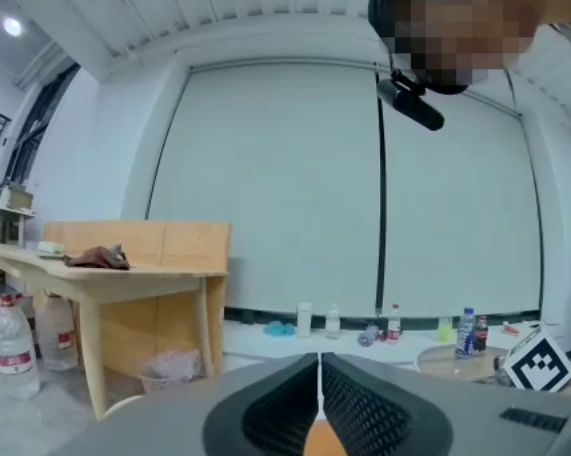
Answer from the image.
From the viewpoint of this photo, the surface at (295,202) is 132.4 centimetres away.
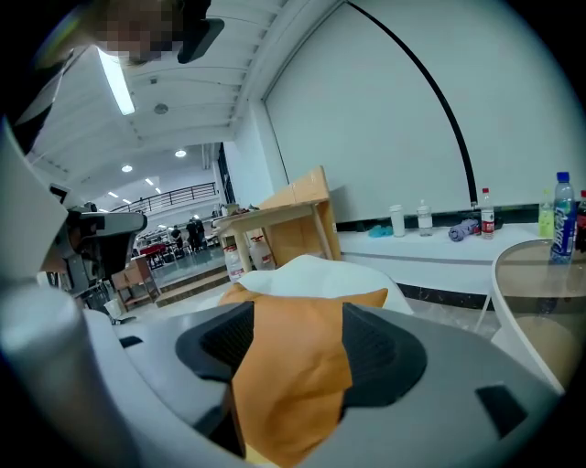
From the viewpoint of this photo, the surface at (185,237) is 596.5 centimetres away.
